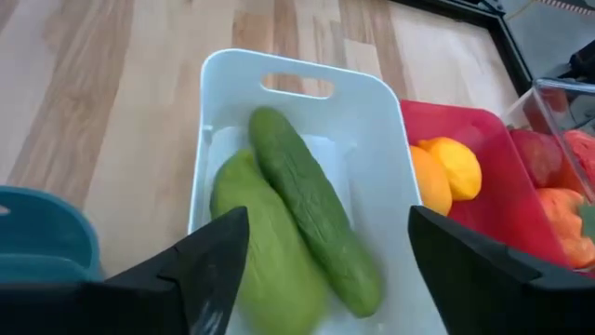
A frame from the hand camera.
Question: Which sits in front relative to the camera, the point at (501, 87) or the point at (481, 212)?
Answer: point at (481, 212)

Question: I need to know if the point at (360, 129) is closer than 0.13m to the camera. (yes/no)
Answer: No

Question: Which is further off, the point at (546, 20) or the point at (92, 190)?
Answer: point at (546, 20)

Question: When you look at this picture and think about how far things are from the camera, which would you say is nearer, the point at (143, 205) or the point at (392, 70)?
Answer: point at (143, 205)

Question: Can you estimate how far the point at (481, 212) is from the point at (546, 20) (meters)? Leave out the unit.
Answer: 3.381

